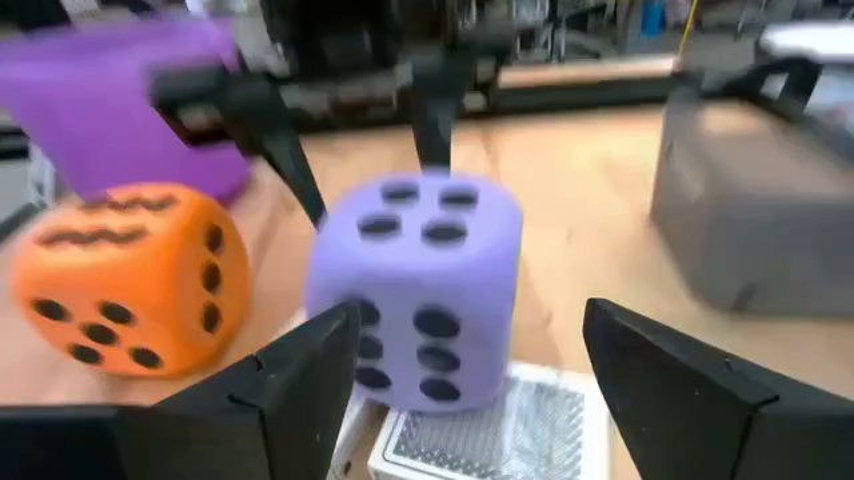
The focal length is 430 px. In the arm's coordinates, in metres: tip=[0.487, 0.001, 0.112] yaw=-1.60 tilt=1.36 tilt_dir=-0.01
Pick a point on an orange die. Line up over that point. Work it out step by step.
Orange die: pixel (131, 266)
Spot straight below the gripper: below the image
Gap right in the image ≈ -0.147 m
Gap up in the image ≈ 0.074 m
Image right, in the arm's axes = (cos(yaw), sin(yaw)) = (cos(-1.60), sin(-1.60)) = (-0.029, -1.000)
Image up, in the arm's axes = (-sin(yaw), cos(yaw)) = (1.000, -0.029)
Move = gap right * image right + gap up * image up = -0.147 * (-0.029, -1.000) + 0.074 * (1.000, -0.029) = (0.078, 0.145) m
Target = tip + move = (0.487, 0.001) + (0.078, 0.145) = (0.565, 0.146) m
Length of the move = sqrt(0.078^2 + 0.145^2) = 0.165 m
Lined up before moving (within 0.02 m)? 0.165 >= 0.02, so no
